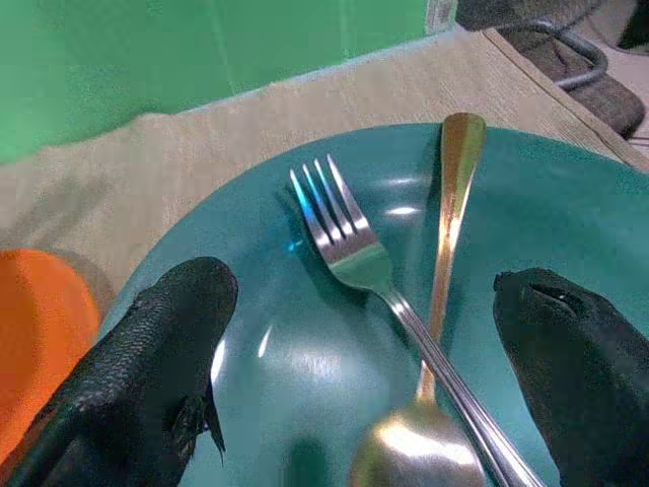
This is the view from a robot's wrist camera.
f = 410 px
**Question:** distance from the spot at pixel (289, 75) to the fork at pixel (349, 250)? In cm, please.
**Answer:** 16.2cm

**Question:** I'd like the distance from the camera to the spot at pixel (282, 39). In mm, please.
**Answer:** 257mm

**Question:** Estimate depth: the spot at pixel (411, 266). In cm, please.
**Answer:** 16.8cm

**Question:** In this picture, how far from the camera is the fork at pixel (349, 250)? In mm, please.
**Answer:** 167mm

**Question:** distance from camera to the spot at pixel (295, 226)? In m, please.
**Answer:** 0.177m

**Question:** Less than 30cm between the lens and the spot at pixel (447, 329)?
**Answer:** yes

